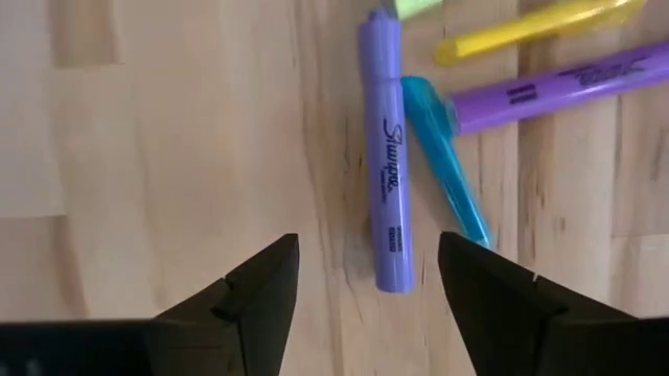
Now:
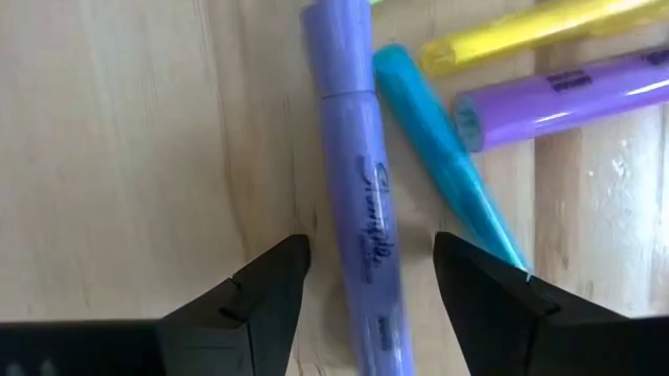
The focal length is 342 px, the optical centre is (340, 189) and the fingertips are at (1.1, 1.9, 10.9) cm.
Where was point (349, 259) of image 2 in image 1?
[374, 187]
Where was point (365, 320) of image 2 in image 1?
[381, 229]
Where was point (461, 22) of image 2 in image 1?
[464, 28]
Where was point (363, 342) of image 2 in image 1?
[380, 244]
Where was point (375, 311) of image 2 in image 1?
[388, 223]
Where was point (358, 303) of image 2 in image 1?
[377, 217]
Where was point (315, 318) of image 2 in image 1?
[357, 232]
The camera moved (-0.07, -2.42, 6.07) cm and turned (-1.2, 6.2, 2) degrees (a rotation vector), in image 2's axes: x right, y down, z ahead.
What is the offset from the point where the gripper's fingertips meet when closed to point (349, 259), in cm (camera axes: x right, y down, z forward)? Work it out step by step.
In image 1: (374, 187)
Lens distortion: small
Corrected for the turn = (374, 187) rotated by (1.2, -6.2, -2) degrees = (337, 179)
Disparity in y = 179 - 259 = -80 px
Pixels from centre = 179 - 189 = -10 px
Depth = (focal length * move down - pixels from centre * move ahead) / disparity = (342 * (-2.42) - (-10) * 6.07) / (-80) = (-827.64 - (-60.7)) / (-80) = -766.94 / (-80) = 9.6 cm
Right of the camera = (x - centre x) * depth / focal length = (349 - 340) * 9.6 / 342 = 0.3 cm
Down from the camera = (y - centre y) * depth / focal length = (259 - 189) * 9.6 / 342 = 2.0 cm
Offset = (right, down, depth) - fingertips = (0.3, 2.0, 9.6) - (1.1, 1.9, 10.9) = (-0.8, 0.1, -1.3) cm
Between the fingers? yes
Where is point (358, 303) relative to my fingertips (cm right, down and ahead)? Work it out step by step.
In image 1: (377, 217)
Lens distortion: small
Corrected for the turn = (377, 217) rotated by (1.2, -6.2, -2) degrees = (341, 209)
Disparity in y = 209 - 303 = -94 px
Pixels from centre = 209 - 189 = 20 px
Depth = (focal length * move down - pixels from centre * move ahead) / disparity = (342 * (-2.42) - 20 * 6.07) / (-94) = (-827.64 - 121.4) / (-94) = -949.04 / (-94) = 10.1 cm
Right of the camera = (x - centre x) * depth / focal length = (358 - 340) * 10.1 / 342 = 0.5 cm
Down from the camera = (y - centre y) * depth / focal length = (303 - 189) * 10.1 / 342 = 3.4 cm
Offset = (right, down, depth) - fingertips = (0.5, 3.4, 10.1) - (1.1, 1.9, 10.9) = (-0.6, 1.5, -0.8) cm
Between the fingers? maybe
